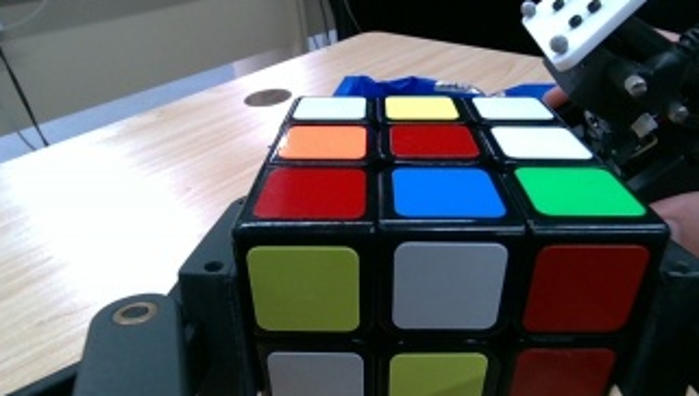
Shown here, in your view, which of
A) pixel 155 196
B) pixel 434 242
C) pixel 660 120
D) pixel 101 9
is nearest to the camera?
pixel 434 242

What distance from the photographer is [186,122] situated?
1.529ft

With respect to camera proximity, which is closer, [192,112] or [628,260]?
[628,260]

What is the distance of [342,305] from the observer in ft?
0.232

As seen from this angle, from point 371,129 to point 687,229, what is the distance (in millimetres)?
146

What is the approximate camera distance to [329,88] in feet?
1.676

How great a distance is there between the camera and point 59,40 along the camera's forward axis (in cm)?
136.1

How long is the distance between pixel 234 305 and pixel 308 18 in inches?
76.96

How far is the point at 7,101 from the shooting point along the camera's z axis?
4.388 feet

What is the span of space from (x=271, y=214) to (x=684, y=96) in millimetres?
185

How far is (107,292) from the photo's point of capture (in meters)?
0.266

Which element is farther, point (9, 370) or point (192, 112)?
point (192, 112)

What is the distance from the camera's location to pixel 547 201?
70mm

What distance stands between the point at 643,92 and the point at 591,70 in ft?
0.067

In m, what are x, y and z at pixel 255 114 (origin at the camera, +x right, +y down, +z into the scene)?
(-0.090, -0.081, 0.467)

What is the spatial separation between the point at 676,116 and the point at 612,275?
0.143m

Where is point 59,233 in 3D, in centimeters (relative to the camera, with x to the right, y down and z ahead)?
(-19.2, 2.4, 32.1)

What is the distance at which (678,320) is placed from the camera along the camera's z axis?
6.9cm

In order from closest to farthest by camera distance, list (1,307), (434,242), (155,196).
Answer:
(434,242)
(1,307)
(155,196)

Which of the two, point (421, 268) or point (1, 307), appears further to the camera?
point (1, 307)

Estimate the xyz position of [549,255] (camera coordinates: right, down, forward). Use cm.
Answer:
(2.8, 0.8, 6.5)

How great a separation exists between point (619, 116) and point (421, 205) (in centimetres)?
14.9

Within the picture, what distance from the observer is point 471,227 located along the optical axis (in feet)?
0.212
